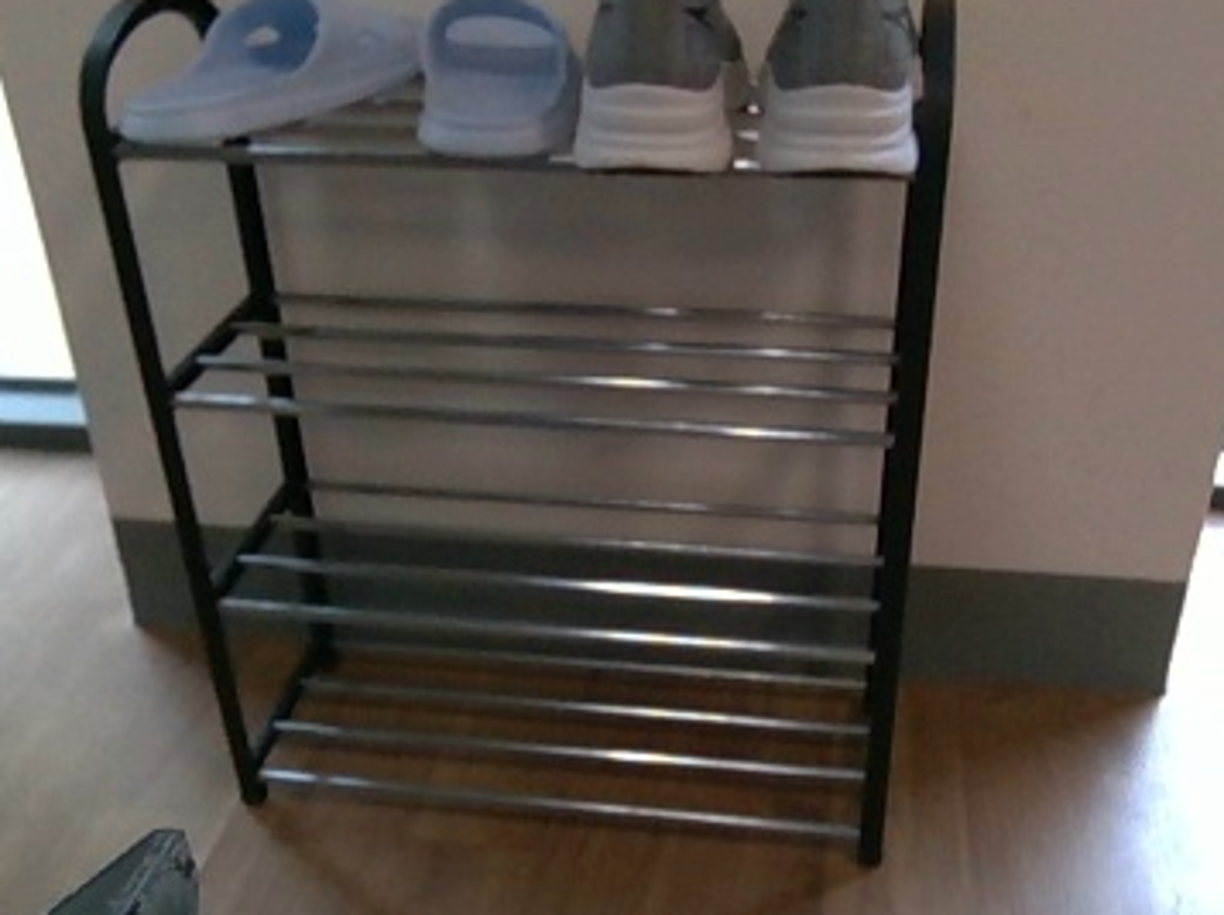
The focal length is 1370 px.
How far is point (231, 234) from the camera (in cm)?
108.7
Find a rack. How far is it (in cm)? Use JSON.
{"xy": [625, 649], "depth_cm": 118.5}
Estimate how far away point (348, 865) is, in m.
1.018
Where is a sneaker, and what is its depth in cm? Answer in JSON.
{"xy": [838, 90], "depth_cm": 71.4}
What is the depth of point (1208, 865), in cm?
100.1
